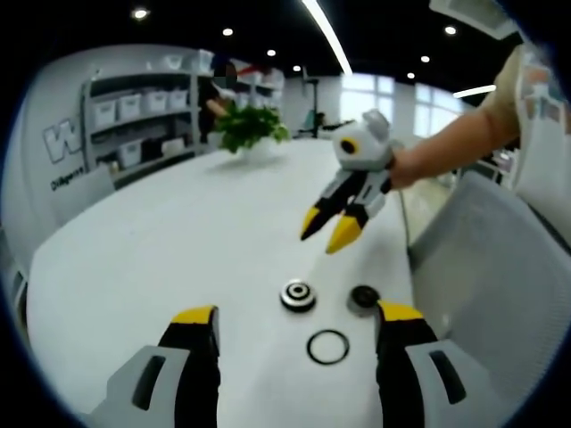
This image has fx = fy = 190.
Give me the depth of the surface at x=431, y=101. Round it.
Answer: 3.2 meters
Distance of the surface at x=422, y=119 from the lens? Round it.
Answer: 3.5 meters
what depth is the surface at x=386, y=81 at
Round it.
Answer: 3.4 meters
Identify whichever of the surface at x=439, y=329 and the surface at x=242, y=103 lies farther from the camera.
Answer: the surface at x=242, y=103
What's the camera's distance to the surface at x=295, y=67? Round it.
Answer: 3.9 meters
